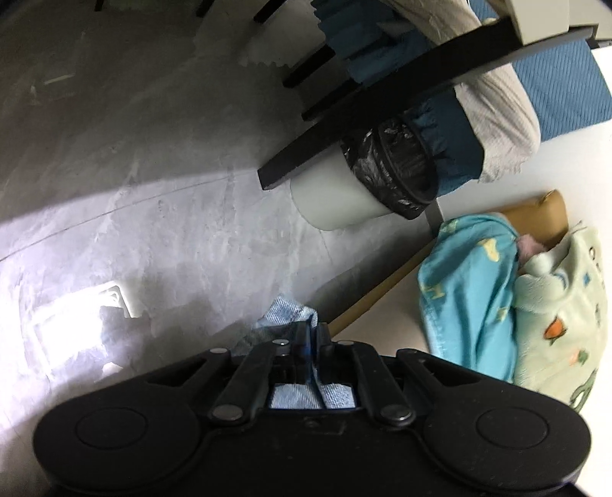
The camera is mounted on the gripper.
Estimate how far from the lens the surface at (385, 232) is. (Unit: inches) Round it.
34 inches or so.
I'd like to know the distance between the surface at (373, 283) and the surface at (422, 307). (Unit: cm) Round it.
Roughly 47 centimeters in a straight line.
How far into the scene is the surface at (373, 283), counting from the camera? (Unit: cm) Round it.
79 centimeters, roughly.
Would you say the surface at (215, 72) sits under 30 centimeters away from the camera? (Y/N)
N.
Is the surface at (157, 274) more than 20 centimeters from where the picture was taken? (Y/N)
Y.
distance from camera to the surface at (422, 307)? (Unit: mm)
The surface at (422, 307) sits about 329 millimeters away.
